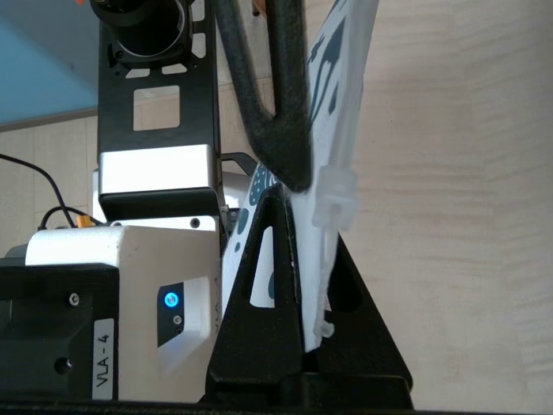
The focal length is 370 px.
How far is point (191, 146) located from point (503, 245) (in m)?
0.330

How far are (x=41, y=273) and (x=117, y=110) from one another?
0.354 metres

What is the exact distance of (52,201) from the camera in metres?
1.254

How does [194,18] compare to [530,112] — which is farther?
[194,18]

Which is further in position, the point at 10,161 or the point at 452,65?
the point at 10,161

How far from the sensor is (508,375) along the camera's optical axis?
268 millimetres

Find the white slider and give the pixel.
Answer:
(335, 196)

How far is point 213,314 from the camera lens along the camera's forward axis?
392 millimetres

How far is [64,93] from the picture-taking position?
1.148m

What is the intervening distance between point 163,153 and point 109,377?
12.14 inches

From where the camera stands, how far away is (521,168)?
28.6 centimetres

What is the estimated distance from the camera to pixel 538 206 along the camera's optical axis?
28.1 centimetres

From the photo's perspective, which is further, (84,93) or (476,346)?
(84,93)

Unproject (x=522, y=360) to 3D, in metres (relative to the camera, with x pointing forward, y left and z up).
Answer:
(0.269, -0.173, -0.108)

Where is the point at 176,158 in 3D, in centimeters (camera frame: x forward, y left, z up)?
(44.1, 12.2, 6.0)

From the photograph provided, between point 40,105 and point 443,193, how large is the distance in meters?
1.356

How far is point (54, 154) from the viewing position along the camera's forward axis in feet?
4.228

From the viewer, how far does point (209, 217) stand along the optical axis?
1.405 feet
